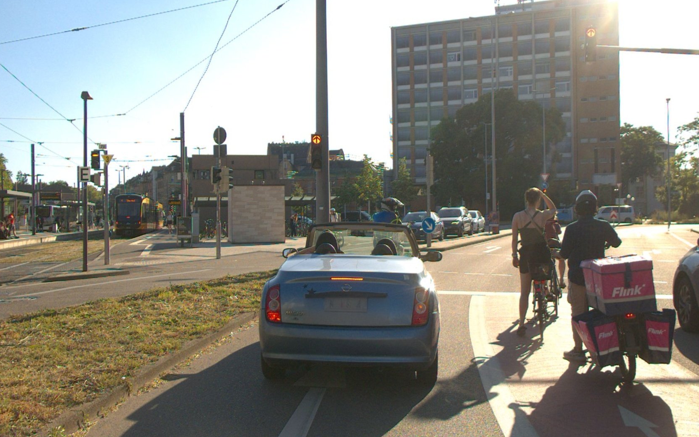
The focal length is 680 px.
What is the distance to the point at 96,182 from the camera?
70.1 ft

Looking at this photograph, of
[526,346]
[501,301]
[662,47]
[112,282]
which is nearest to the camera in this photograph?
[526,346]

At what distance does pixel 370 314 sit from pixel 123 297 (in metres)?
6.72

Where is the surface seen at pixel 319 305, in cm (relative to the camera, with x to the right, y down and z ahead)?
(-25, 68, 559)

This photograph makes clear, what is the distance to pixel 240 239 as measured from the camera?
3430 centimetres

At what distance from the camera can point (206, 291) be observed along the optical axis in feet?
38.1

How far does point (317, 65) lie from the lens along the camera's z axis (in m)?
16.5

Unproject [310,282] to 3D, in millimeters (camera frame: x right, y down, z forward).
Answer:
(-341, 531, 5892)

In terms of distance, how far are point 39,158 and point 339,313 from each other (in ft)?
183

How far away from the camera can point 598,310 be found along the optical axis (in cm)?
680

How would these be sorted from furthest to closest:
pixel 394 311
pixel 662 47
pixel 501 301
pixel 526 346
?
pixel 662 47 → pixel 501 301 → pixel 526 346 → pixel 394 311

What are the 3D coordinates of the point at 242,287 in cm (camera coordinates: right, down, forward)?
(-194, 118, 1224)

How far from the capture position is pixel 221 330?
26.8 feet

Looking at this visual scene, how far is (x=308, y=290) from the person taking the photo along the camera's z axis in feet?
19.2

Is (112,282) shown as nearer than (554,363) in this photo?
No

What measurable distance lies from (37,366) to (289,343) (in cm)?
246

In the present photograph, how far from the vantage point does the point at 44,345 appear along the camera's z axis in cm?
706

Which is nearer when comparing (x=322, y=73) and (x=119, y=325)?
(x=119, y=325)

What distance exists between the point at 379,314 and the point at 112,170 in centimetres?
1425

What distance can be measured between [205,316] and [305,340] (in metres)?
3.84

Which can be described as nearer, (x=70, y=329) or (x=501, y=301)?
(x=70, y=329)

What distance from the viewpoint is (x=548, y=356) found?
299 inches

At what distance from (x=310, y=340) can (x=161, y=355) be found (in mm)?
1861
